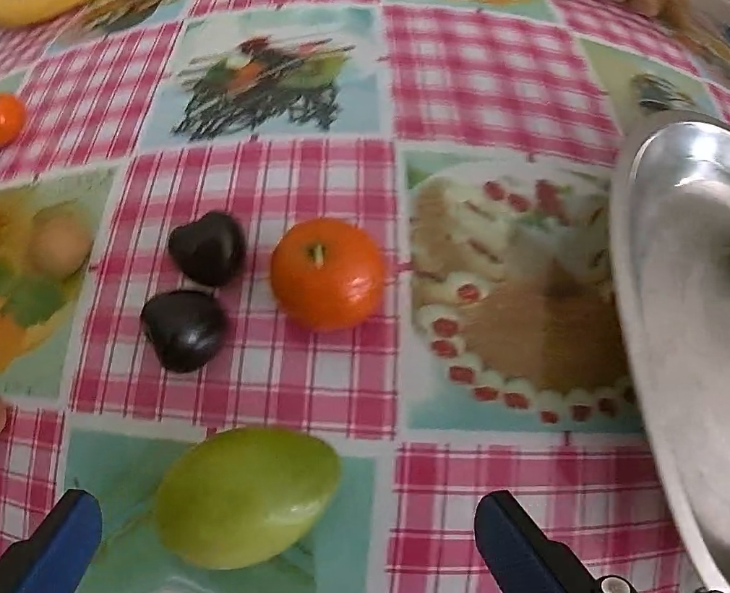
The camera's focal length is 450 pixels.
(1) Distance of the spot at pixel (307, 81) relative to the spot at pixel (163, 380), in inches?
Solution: That's roughly 6.1 inches.
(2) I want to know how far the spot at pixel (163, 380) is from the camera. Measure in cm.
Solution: It's 13.9 centimetres away.
